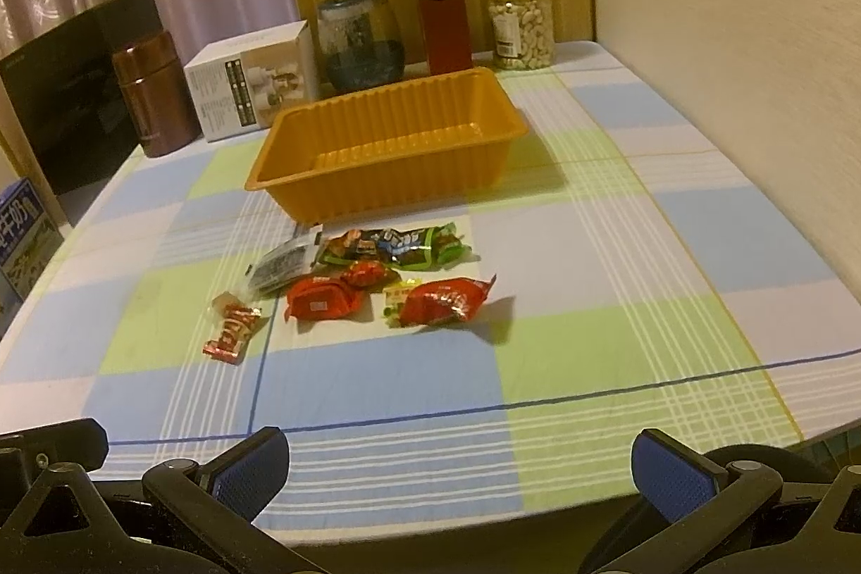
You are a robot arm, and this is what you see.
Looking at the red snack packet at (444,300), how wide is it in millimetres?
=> roughly 30 millimetres
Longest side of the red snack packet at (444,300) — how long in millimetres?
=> 60 millimetres, roughly.
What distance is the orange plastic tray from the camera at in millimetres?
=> The orange plastic tray sits about 633 millimetres away.
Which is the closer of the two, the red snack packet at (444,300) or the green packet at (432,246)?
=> Closer: the red snack packet
